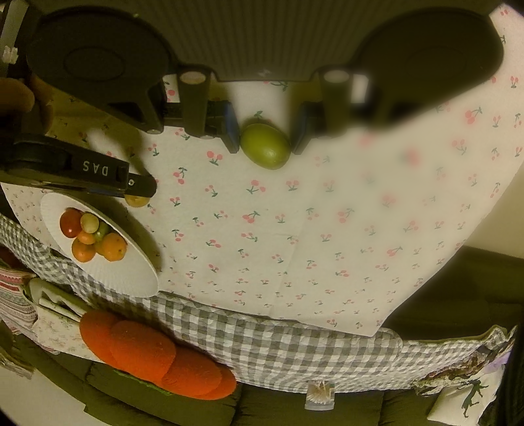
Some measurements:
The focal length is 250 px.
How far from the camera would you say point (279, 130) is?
170 mm.

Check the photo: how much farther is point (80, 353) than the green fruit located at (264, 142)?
361 mm.

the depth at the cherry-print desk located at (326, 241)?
236 mm.

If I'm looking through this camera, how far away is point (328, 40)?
46 mm.

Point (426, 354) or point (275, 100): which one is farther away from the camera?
Point (426, 354).

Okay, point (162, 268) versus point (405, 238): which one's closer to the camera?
Point (405, 238).

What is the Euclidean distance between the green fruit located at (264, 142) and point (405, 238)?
173 mm.

